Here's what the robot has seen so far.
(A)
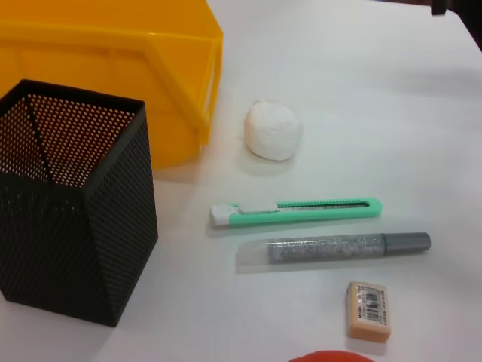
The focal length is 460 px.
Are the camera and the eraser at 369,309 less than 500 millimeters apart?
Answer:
Yes
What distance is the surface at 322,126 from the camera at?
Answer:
425 millimeters
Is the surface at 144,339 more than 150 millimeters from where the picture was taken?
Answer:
Yes
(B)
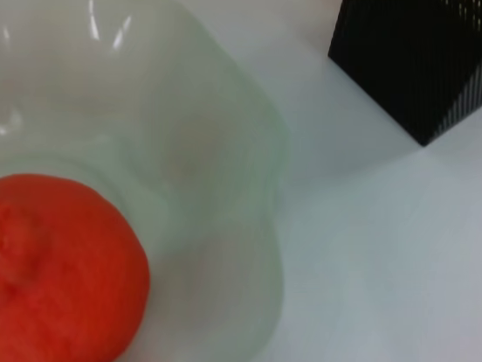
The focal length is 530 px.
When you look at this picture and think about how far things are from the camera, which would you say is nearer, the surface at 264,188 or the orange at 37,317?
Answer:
The orange at 37,317
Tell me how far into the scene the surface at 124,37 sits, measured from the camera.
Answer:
260 millimeters
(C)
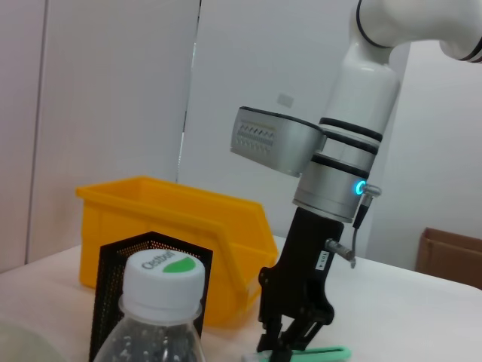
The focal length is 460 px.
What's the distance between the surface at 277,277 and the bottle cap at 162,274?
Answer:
253 millimeters
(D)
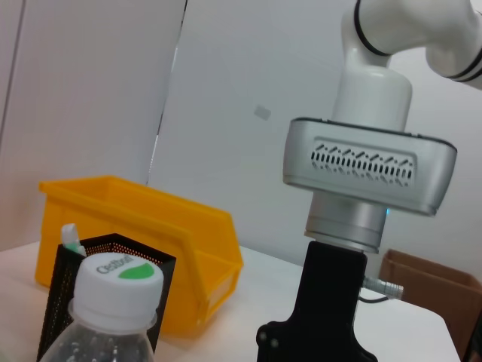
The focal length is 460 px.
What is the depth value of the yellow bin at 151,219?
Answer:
471 millimeters
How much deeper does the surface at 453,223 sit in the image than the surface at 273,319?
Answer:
2070 millimeters
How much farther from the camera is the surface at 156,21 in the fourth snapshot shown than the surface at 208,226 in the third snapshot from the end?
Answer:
597 millimeters
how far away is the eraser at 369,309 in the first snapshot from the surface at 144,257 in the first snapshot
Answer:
139 millimeters
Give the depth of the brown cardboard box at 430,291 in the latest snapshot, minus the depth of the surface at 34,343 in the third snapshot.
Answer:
2085 millimeters
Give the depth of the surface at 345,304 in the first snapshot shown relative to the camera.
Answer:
287 millimeters
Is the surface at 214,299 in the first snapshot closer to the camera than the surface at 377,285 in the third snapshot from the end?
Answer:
No
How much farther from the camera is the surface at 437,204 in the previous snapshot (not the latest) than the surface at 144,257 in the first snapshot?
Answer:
2388 millimeters
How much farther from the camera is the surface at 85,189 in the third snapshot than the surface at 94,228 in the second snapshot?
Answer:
343 millimeters
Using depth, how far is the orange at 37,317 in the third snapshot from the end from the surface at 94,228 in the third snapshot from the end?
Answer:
34 millimeters
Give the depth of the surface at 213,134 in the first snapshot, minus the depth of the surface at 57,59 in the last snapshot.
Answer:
-207 millimeters
